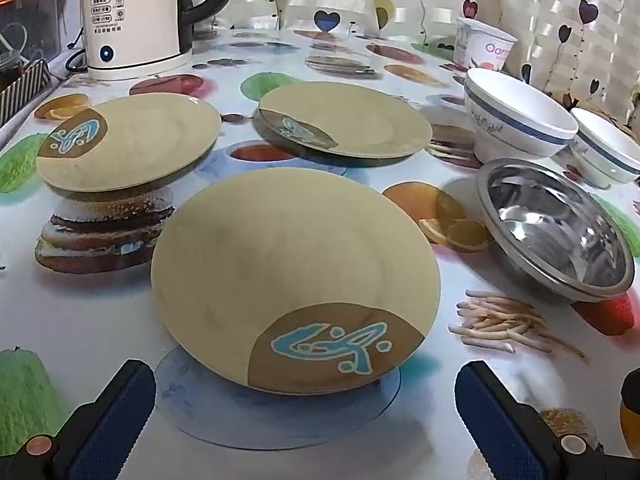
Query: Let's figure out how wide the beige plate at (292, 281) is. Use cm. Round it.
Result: 15 cm.
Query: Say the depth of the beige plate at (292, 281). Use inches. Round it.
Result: 8 in.
